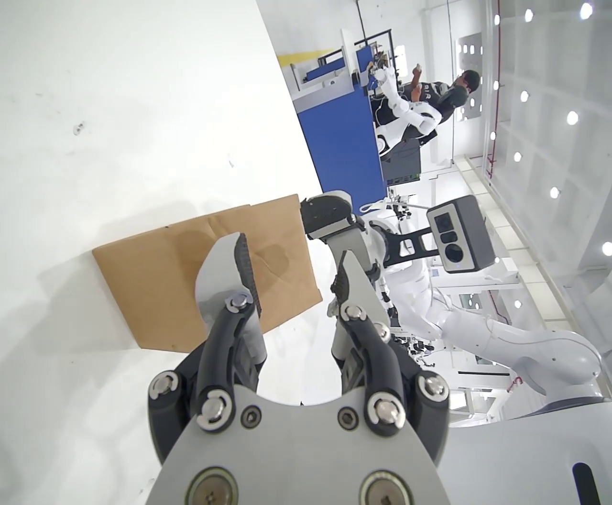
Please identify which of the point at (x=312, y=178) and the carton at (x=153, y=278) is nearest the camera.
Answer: the carton at (x=153, y=278)
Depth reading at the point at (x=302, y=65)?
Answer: 2.62 m
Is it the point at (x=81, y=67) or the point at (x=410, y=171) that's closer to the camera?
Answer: the point at (x=81, y=67)
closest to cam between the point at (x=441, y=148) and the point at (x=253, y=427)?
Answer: the point at (x=253, y=427)
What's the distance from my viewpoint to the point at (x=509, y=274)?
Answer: 5.16 m
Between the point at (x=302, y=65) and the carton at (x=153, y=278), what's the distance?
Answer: 3.39 m
